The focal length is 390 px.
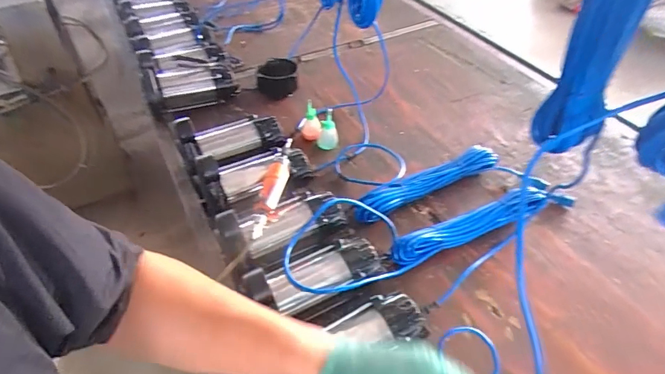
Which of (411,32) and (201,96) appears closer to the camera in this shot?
(201,96)

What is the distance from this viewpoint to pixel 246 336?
34.9cm

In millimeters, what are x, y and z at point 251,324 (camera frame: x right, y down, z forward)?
(-72, 123, 350)

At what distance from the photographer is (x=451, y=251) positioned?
0.766 metres

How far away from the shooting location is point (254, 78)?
1109 millimetres

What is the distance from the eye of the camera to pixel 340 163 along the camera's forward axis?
0.927 m

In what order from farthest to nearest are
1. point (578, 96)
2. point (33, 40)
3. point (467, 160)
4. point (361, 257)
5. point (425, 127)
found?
point (33, 40) → point (425, 127) → point (467, 160) → point (361, 257) → point (578, 96)

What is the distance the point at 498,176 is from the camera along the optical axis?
2.981 ft

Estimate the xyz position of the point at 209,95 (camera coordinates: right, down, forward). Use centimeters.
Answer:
(-33.0, -24.7, 105.9)

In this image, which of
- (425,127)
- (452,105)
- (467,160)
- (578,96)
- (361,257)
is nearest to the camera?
(578,96)

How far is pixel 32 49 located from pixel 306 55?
87.0 cm

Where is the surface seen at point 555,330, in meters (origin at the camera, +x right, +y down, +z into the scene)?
(0.387, 0.249, 0.684)

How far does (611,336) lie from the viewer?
677mm

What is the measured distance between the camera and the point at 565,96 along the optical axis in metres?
0.455

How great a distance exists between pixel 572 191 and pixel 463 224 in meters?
0.299

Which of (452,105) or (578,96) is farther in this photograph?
(452,105)

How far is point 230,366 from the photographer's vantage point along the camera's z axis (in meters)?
0.364

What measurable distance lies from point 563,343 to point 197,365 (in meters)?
0.604

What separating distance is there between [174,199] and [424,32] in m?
1.336

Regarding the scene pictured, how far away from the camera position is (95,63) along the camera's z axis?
1694 mm

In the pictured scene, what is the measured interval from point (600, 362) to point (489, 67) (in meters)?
0.881

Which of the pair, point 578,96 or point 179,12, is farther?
point 179,12

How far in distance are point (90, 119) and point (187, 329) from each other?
1352 millimetres
